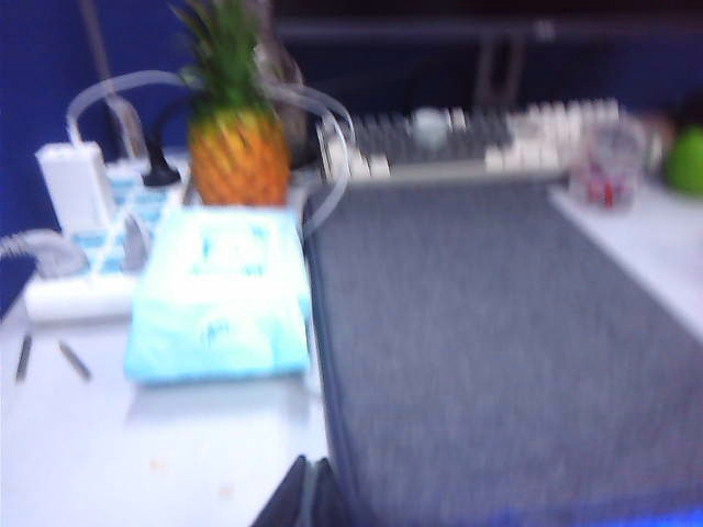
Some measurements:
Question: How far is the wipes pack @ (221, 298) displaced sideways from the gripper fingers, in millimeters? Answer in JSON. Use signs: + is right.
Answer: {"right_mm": -87}

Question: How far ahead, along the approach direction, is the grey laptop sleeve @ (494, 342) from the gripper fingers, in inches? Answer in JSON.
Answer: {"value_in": 8.4}

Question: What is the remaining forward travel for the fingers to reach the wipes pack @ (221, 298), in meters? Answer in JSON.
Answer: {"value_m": 0.218}

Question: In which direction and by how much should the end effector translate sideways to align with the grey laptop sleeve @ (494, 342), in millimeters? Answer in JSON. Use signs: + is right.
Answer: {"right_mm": 100}

